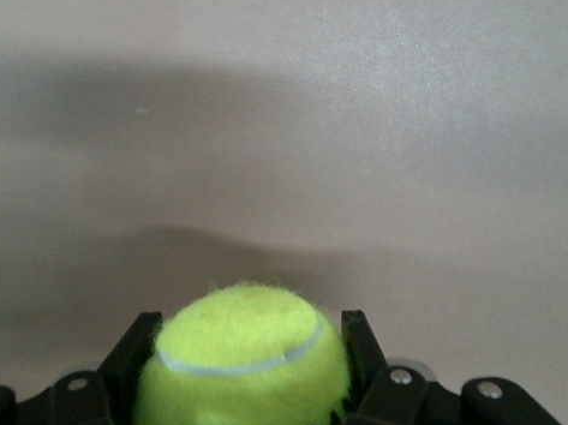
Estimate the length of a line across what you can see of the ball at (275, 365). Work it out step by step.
True size ≈ 5.6 cm
Edges: (143, 365), (348, 365)
Size in the image = 348 − 143 = 205 px
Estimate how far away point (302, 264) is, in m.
0.205
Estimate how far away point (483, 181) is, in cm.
20.3
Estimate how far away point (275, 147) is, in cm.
19.6
